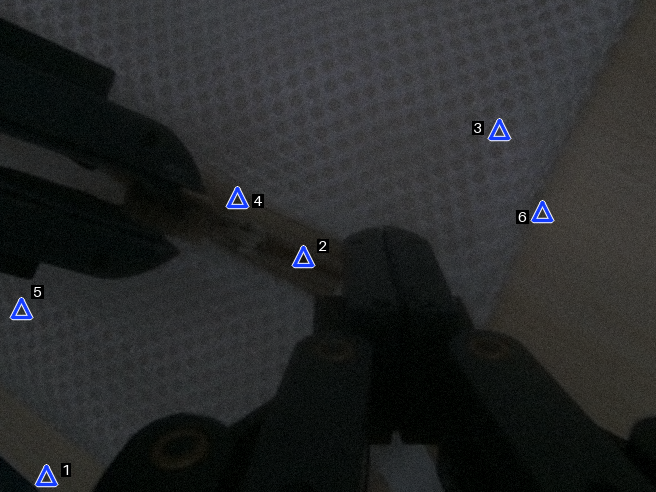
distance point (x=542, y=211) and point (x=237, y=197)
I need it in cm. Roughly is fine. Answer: That's roughly 7cm.
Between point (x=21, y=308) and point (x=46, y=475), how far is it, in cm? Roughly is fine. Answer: Roughly 4cm.
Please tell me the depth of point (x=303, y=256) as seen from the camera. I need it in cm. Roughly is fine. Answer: I'd say 11cm.
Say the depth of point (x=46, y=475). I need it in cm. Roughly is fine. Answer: I'd say 13cm.
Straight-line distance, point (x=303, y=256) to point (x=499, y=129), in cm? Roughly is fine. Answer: Just about 5cm.
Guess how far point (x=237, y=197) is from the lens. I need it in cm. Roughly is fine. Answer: I'd estimate 11cm.
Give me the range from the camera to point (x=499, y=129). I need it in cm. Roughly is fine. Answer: Somewhere near 10cm.
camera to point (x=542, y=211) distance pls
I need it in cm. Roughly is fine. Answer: 11cm from the camera.
